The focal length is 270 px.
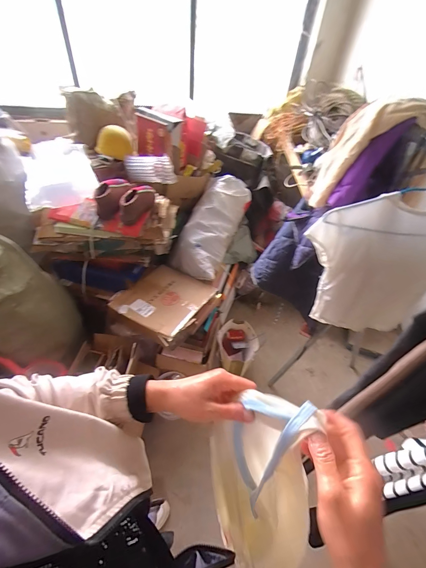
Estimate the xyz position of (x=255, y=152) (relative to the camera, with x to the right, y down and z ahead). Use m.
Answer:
(0.306, -0.933, 1.902)

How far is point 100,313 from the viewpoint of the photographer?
1.54 m

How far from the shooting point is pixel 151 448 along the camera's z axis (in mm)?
1399

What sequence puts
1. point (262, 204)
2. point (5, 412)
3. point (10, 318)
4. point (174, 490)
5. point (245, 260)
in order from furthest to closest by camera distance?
1. point (262, 204)
2. point (245, 260)
3. point (174, 490)
4. point (10, 318)
5. point (5, 412)

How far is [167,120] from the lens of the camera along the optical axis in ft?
4.58

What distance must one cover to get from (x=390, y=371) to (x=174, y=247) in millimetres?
1198

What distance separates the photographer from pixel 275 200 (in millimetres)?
1993

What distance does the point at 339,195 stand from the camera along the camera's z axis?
0.81 meters

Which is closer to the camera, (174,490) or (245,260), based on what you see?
(174,490)

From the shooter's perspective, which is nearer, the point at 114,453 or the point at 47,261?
the point at 114,453

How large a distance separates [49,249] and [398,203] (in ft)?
4.72

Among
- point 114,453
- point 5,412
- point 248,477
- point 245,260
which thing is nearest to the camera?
point 5,412

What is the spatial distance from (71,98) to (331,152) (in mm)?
1398

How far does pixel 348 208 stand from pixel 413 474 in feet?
2.06

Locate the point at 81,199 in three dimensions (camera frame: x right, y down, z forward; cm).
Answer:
(-65.1, -41.9, 132.7)

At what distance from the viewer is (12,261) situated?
3.501 feet

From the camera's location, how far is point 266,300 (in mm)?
2017

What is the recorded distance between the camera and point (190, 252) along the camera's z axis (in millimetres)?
1534

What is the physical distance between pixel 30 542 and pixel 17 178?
1497mm

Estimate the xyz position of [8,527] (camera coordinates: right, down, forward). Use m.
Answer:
(-0.136, 0.162, 0.178)

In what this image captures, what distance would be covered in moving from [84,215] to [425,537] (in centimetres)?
222.8

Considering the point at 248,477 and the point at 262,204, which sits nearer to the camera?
the point at 248,477

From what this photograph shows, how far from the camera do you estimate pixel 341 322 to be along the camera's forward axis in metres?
1.03
